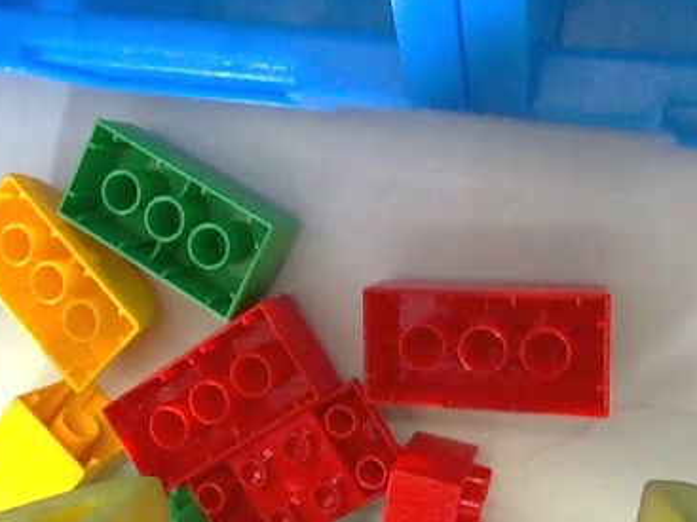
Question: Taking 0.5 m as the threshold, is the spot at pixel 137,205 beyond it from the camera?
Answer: No.

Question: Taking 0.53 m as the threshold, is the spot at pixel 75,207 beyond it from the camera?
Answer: No.

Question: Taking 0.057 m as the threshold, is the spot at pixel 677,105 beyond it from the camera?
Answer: Yes.

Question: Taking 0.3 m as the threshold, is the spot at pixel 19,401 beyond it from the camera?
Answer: No.

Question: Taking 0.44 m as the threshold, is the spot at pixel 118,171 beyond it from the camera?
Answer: No.

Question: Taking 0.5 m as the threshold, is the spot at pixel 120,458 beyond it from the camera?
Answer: No.

